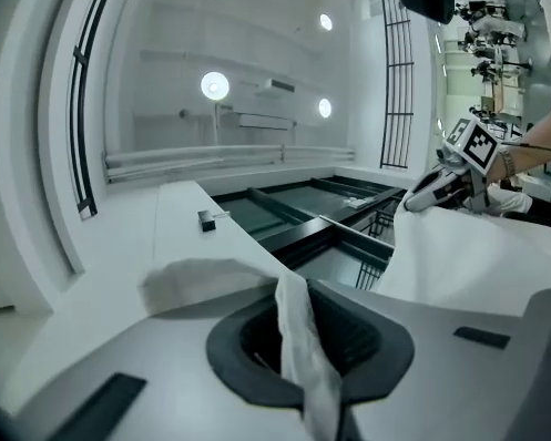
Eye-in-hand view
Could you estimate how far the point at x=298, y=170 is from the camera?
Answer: ~382.4cm
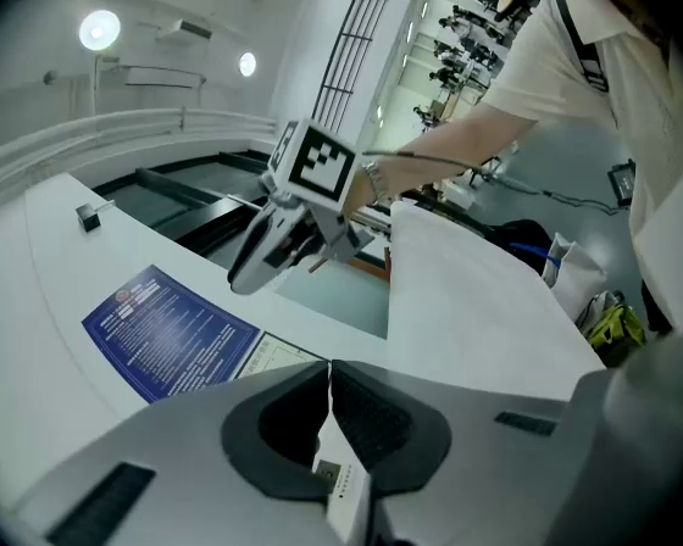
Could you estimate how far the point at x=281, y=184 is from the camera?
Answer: ~14.0cm
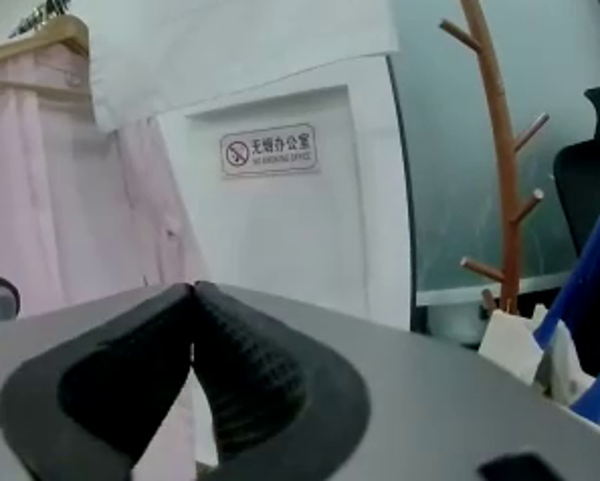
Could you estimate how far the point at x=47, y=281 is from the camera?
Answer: ~34.9cm
